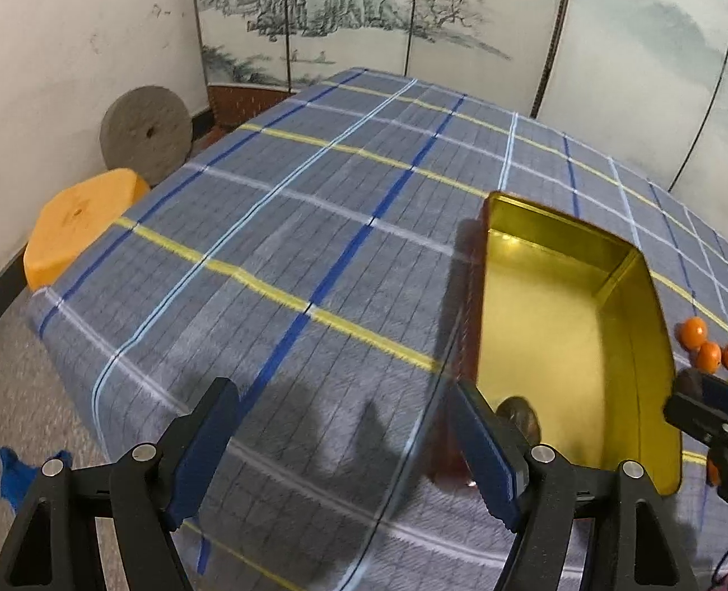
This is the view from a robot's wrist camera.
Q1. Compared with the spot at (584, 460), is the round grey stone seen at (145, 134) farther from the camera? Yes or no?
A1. Yes

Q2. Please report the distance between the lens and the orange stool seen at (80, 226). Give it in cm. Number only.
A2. 49.0

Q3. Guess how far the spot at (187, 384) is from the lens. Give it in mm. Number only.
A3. 200

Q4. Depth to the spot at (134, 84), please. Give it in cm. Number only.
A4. 102.5

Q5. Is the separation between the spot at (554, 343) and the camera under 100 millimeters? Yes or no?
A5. No

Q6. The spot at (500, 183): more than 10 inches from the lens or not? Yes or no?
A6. Yes

